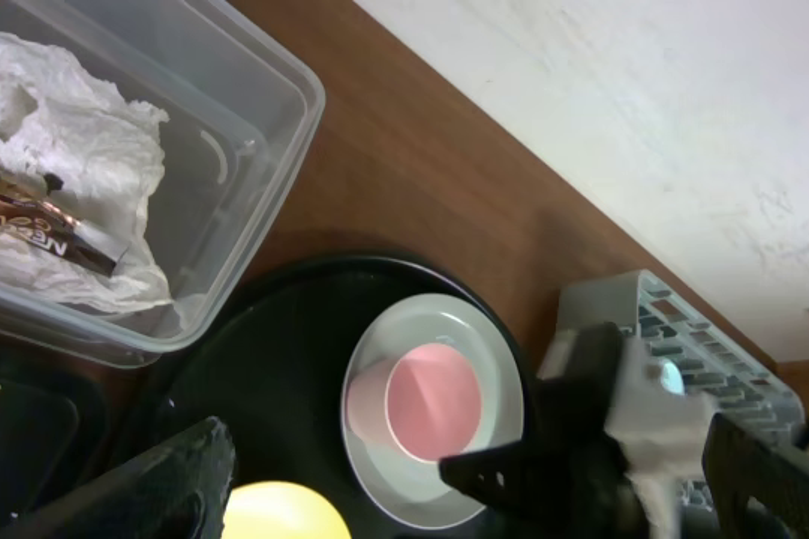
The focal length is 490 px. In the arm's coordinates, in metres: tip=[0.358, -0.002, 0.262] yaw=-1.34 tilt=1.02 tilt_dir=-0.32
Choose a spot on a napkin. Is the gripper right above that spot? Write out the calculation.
Napkin: at (68, 135)
Spot straight below the gripper: (172, 443)
Gap right in the picture ~ -0.089 m
Gap up in the picture ~ 0.150 m
Picture right, in the arm's axes = (cos(yaw), sin(yaw)) = (cos(-1.34), sin(-1.34)) = (0.229, -0.973)
Picture up, in the arm's axes = (-sin(yaw), cos(yaw)) = (0.973, 0.229)
Move = gap right * picture right + gap up * picture up = -0.089 * (0.229, -0.973) + 0.150 * (0.973, 0.229) = (0.126, 0.121) m
Target = tip + move = (0.358, -0.002) + (0.126, 0.121) = (0.484, 0.119) m
Distance to move = sqrt(0.126**2 + 0.121**2) = 0.175 m
Lined up (within 0.02 m)? 0.175 >= 0.02, so no
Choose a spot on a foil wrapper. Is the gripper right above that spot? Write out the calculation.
Foil wrapper: at (29, 225)
Spot straight below the gripper: (172, 443)
Gap right in the picture ~ -0.092 m
Gap up in the picture ~ 0.104 m
Picture right, in the arm's axes = (cos(yaw), sin(yaw)) = (cos(-1.34), sin(-1.34)) = (0.229, -0.973)
Picture up, in the arm's axes = (-sin(yaw), cos(yaw)) = (0.973, 0.229)
Move = gap right * picture right + gap up * picture up = -0.092 * (0.229, -0.973) + 0.104 * (0.973, 0.229) = (0.080, 0.113) m
Target = tip + move = (0.358, -0.002) + (0.080, 0.113) = (0.438, 0.111) m
Distance to move = sqrt(0.080**2 + 0.113**2) = 0.138 m
Lined up (within 0.02 m)? 0.138 >= 0.02, so no
